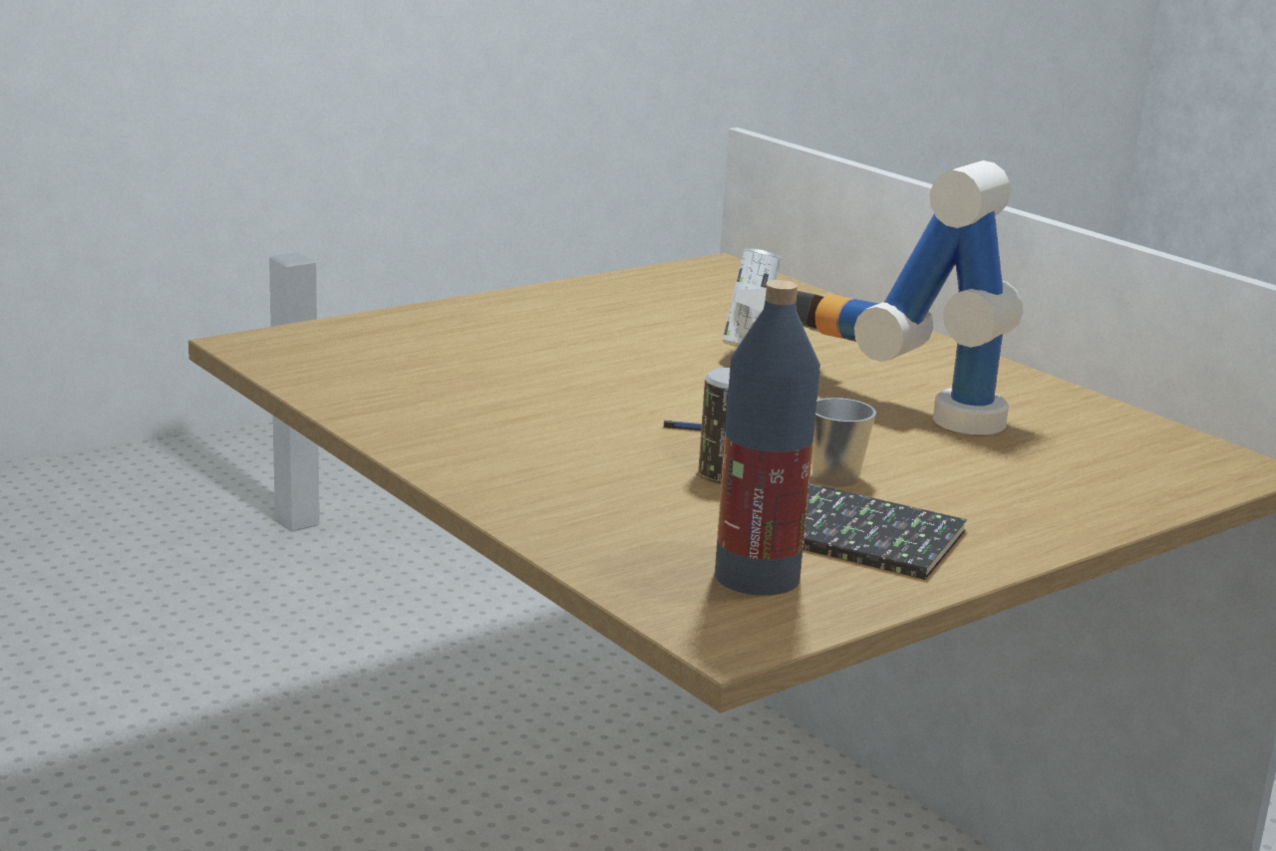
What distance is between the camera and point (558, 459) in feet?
6.865

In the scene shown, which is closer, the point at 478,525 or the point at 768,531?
the point at 768,531

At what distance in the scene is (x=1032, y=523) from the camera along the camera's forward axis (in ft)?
6.528

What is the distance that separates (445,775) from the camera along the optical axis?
9.367ft

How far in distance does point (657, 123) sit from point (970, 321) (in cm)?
247.5

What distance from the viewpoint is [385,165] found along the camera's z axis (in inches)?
165.21

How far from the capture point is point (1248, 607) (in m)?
2.289

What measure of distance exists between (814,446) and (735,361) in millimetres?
356

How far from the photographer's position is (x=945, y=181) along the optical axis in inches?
85.31

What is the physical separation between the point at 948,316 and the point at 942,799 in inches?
37.13

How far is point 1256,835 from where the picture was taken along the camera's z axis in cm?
234.9

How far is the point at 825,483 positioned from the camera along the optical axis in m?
2.063

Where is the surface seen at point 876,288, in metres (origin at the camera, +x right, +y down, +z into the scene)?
(0.364, -0.209, 2.717)

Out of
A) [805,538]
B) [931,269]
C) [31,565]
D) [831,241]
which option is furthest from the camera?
[31,565]

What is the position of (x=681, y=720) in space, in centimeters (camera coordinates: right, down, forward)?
(7.4, 50.6, 305.4)

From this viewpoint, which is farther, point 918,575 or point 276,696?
point 276,696

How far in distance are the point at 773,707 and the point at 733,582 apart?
1364 mm
